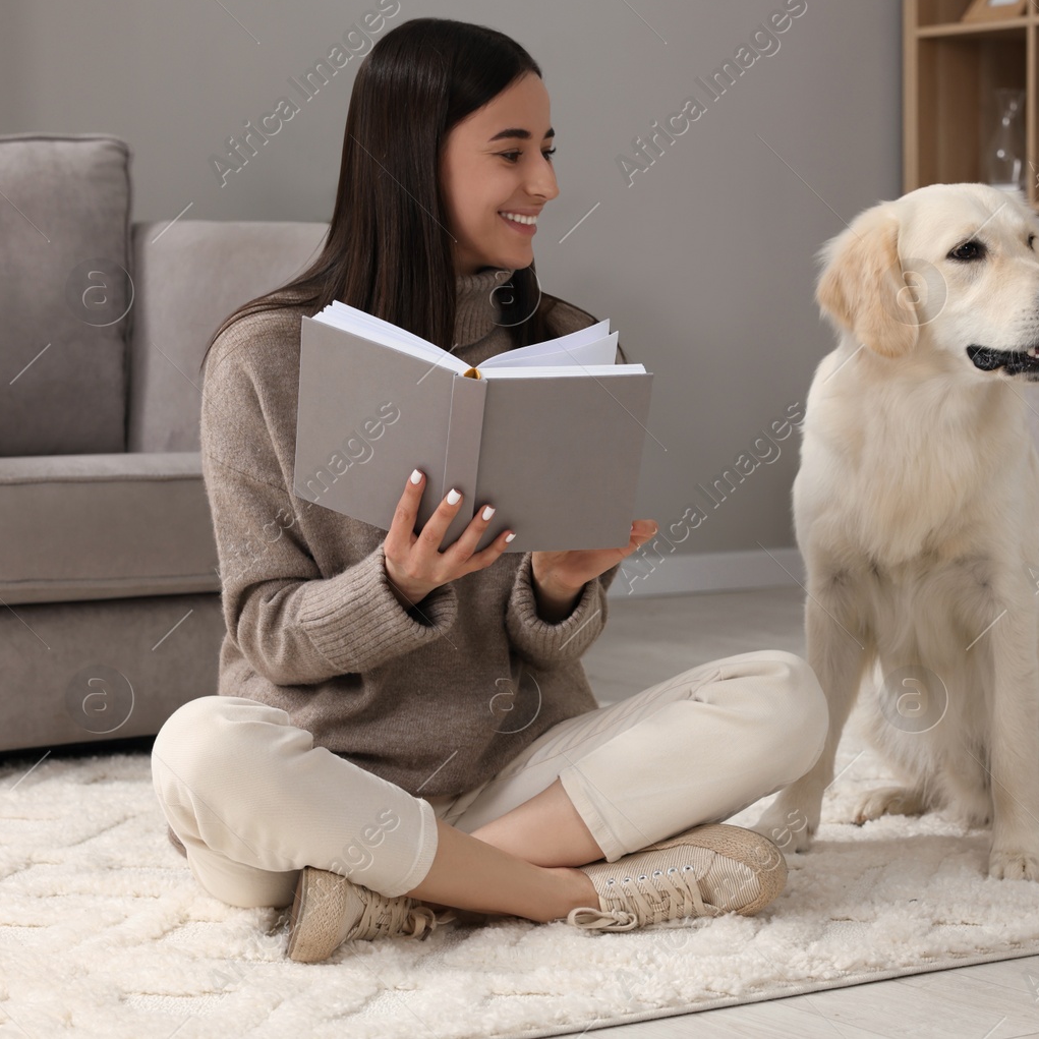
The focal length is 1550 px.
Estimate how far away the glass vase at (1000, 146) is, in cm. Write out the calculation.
Endpoints: (1003, 88), (1003, 189)
Real span ≈ 28.6 cm
Apparent span = 189 - 88 = 101 px
Distance from the camera = focal length · real span / apparent span = 1550 · 28.6 / 101 = 438.9 cm
